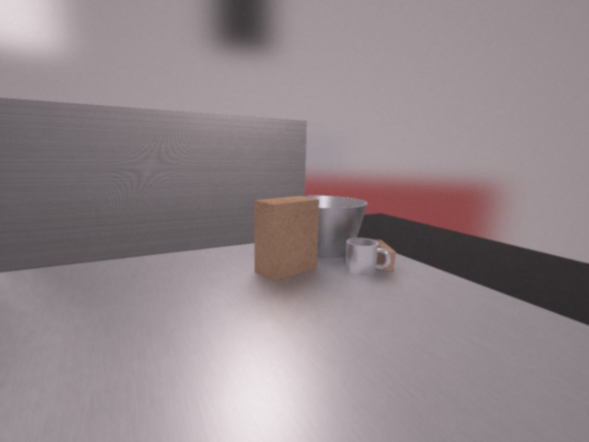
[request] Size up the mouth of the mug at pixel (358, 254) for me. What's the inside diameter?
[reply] 6.0 cm
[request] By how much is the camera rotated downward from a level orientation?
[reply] 12 deg
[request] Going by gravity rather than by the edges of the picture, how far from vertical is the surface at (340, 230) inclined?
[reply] 14 deg
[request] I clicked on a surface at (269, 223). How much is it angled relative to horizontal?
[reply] 90 deg
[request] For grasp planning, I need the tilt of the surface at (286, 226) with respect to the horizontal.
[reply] 90 deg
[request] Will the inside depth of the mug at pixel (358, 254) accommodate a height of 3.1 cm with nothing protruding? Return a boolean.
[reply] true
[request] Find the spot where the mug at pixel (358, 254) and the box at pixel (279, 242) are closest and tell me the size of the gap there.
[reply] 6.4 cm
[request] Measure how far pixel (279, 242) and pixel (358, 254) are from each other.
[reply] 17.5 cm
